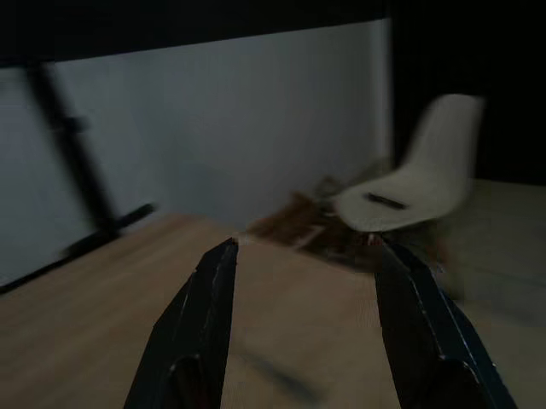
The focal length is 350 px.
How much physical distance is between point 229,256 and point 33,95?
2.802 ft

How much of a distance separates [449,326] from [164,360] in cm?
5.7

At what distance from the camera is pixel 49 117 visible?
2.471ft

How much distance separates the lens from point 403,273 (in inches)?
3.40

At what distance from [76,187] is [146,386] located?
871 mm

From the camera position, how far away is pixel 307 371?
11.05 inches

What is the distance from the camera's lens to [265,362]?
29.6 centimetres

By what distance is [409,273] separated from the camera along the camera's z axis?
84 millimetres

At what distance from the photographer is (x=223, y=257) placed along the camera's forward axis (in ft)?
0.307

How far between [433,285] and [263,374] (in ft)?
0.796

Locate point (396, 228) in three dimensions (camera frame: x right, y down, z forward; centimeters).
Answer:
(33.8, 6.9, 96.6)

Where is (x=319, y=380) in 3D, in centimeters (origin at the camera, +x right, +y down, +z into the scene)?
(3.5, 13.8, 27.1)

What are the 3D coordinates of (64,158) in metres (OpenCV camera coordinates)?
(-0.474, -0.104, 0.781)

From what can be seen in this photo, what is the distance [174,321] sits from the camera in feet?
0.242

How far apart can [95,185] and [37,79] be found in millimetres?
249

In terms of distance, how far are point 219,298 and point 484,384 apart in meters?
0.055

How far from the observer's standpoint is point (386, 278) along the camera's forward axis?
0.318ft

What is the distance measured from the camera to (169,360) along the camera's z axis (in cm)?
6.5
